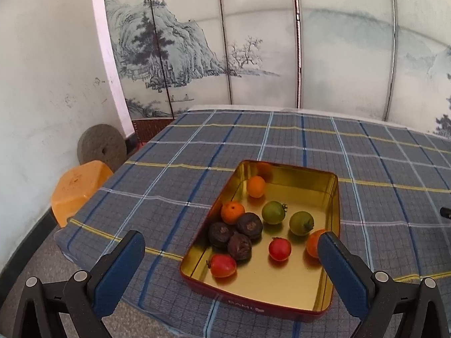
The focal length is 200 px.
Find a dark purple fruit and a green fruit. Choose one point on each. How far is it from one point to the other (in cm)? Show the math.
Dark purple fruit: at (248, 223), depth: about 28.6 cm
Green fruit: at (272, 213), depth: about 29.3 cm
Difference across the image: about 3.8 cm
Depth difference = 29.3 - 28.6 = 0.7 cm
Straight-line distance = sqrt(difference across the image^2 + depth difference^2) = sqrt(3.8^2 + 0.7^2) = 3.9 cm
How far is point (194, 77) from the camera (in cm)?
128.1
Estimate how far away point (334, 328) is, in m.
0.166
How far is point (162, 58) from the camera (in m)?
1.243
